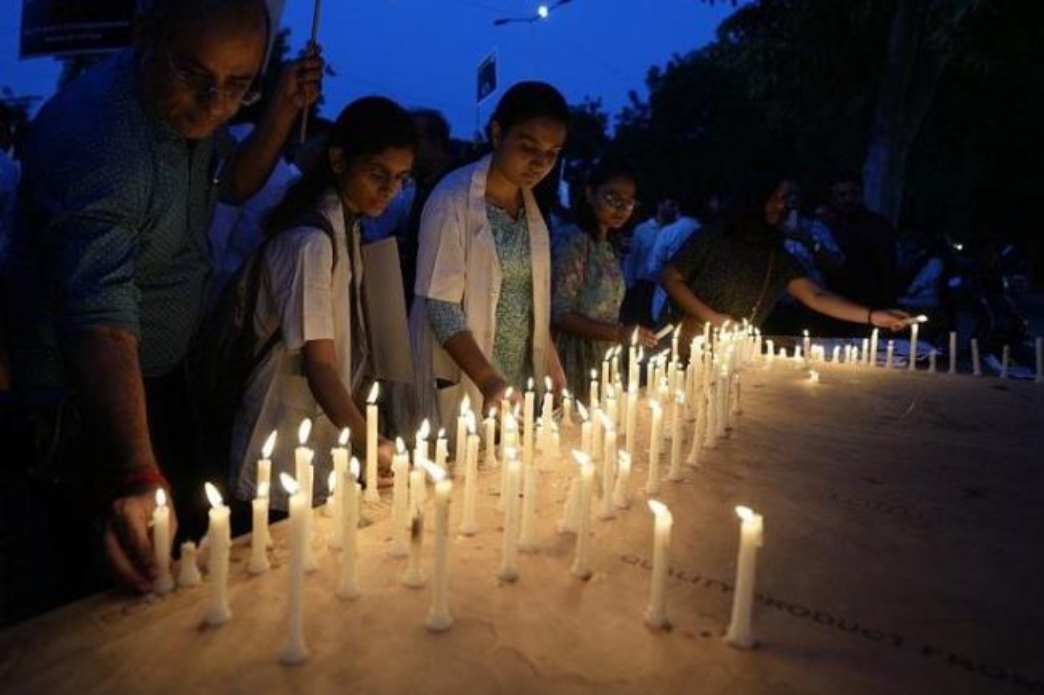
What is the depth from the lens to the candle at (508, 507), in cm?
165.4
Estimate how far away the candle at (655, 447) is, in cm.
223.8
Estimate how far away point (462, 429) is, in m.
2.330
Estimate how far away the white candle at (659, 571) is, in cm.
145.4
